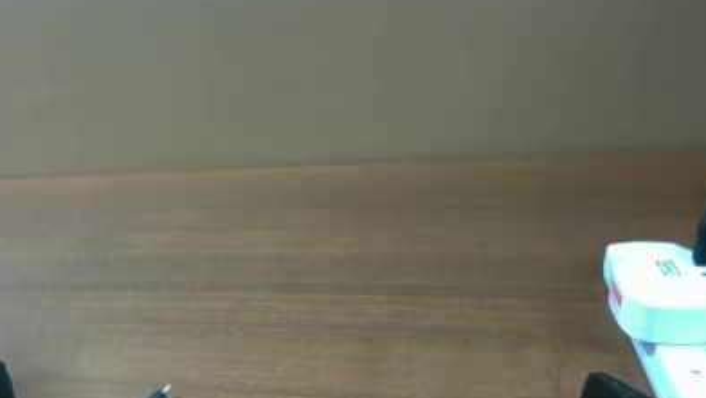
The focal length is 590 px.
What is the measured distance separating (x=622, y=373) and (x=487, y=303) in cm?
9.2

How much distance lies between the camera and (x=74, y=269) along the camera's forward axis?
48.4 centimetres

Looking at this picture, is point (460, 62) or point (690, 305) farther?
point (460, 62)

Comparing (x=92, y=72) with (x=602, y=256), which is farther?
(x=92, y=72)

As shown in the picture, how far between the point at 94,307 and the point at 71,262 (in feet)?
0.283

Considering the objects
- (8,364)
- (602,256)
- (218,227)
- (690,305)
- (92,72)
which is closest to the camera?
(690,305)

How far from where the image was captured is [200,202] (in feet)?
1.904

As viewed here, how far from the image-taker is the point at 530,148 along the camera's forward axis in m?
0.613

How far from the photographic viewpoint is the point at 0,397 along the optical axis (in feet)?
0.286

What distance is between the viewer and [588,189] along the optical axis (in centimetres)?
54.0

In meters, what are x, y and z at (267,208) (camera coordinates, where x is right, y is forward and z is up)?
(-0.083, 0.560, -0.009)

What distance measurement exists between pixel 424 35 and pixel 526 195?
7.07 inches

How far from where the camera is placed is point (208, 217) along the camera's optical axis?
21.67 inches

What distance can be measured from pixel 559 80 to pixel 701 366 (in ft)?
1.097

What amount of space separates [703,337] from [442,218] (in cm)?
22.6

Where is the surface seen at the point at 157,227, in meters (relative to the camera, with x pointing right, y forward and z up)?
(-0.185, 0.540, -0.027)

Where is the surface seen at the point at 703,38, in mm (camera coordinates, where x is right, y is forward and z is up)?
(313, 552, 145)

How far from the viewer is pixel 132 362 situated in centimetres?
37.4

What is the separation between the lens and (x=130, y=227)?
0.544m

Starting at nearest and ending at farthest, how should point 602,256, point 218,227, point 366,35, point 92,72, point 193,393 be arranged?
1. point 193,393
2. point 602,256
3. point 218,227
4. point 366,35
5. point 92,72

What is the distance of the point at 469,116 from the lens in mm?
602

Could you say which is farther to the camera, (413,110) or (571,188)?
(413,110)

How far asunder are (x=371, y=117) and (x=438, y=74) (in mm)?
80
